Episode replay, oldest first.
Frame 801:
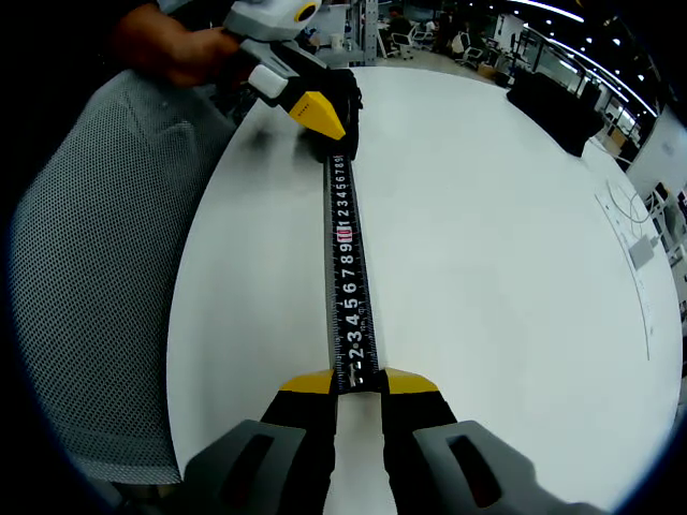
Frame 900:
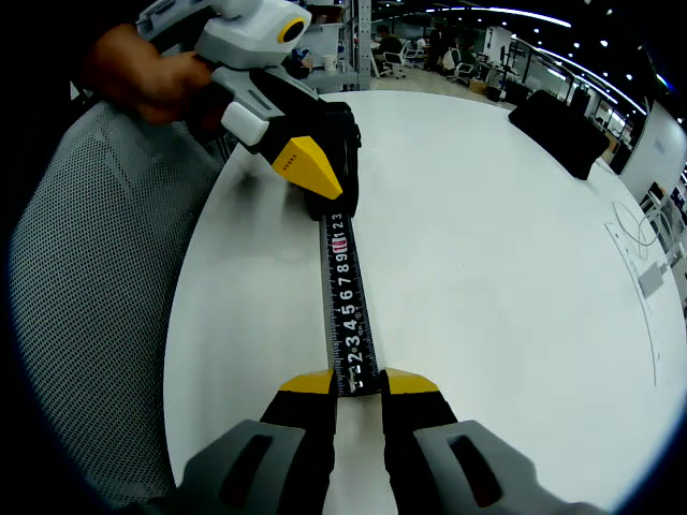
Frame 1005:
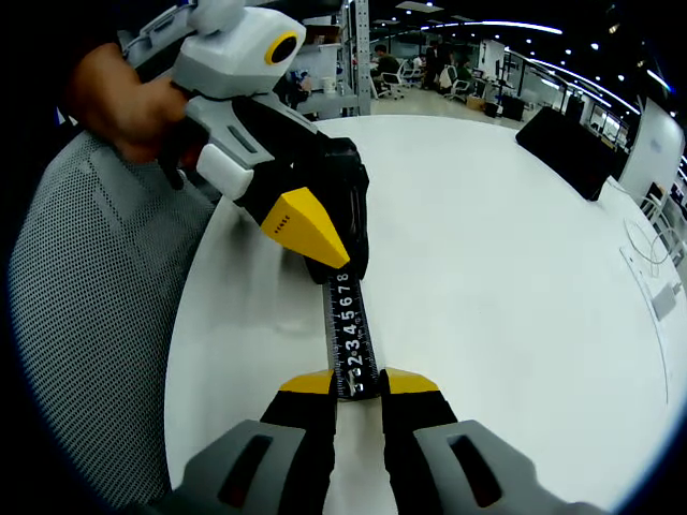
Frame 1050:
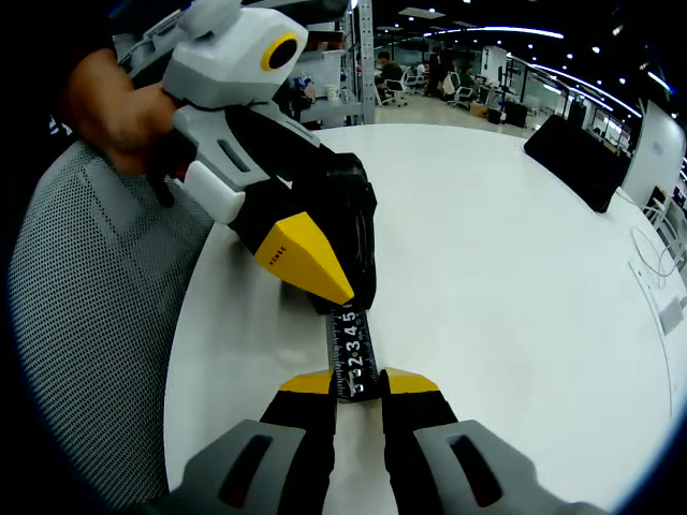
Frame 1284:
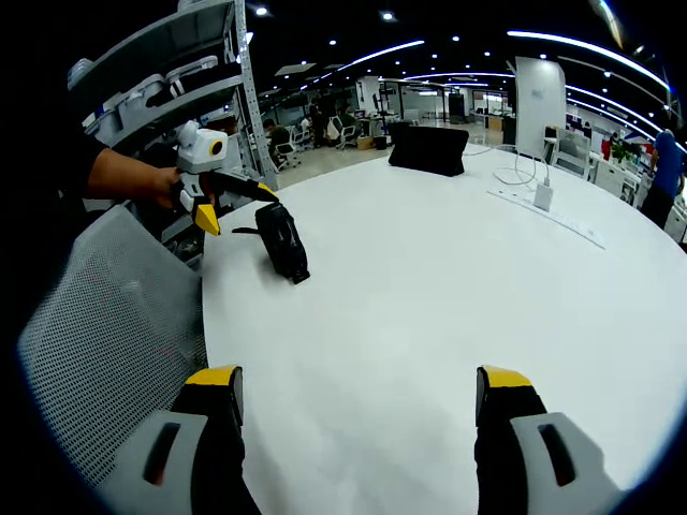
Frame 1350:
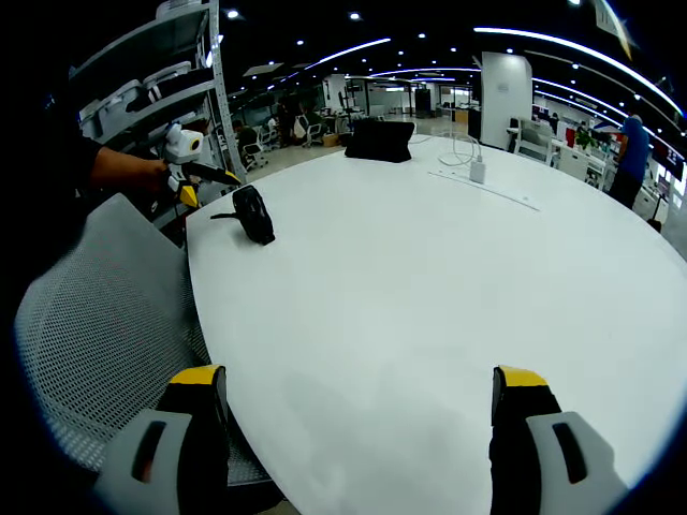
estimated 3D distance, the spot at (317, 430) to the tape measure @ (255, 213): 317mm
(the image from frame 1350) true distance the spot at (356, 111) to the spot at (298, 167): 5153mm
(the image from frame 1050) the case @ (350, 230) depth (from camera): 116mm
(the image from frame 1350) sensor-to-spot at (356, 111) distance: 4643mm
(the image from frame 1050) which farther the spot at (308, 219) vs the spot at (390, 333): the spot at (390, 333)
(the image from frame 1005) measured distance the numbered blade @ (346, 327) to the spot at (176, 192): 240mm
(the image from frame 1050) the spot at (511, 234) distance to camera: 191mm
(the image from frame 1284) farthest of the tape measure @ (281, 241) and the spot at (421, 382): the tape measure @ (281, 241)
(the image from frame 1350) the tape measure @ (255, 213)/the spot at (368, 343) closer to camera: the spot at (368, 343)
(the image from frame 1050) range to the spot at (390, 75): 2926mm
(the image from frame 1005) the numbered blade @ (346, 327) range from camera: 130mm
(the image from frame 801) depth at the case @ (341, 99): 167mm
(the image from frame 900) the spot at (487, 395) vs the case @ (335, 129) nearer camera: the spot at (487, 395)
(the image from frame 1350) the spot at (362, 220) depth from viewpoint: 379mm
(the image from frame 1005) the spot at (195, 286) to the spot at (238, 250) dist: 55mm
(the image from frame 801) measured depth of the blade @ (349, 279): 140mm
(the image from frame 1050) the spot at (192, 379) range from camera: 119mm
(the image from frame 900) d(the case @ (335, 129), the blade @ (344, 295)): 115mm
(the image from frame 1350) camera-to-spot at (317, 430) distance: 144mm
